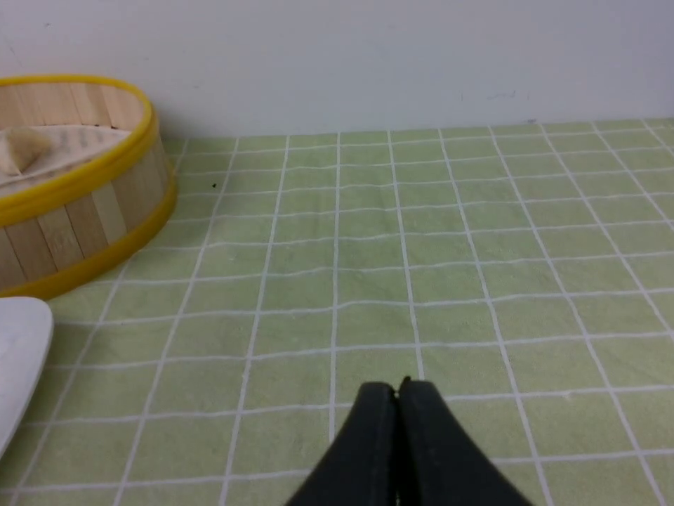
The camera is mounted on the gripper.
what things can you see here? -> a green checked cloth, a round wooden container with yellow rims and something pale inside, part of a white object, a plain pale wall and dark gripper fingers
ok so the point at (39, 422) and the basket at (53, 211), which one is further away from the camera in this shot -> the basket at (53, 211)
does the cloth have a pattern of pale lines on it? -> yes, pale lines cross it to make a grid.
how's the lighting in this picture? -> fairly dim but even
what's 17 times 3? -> 51
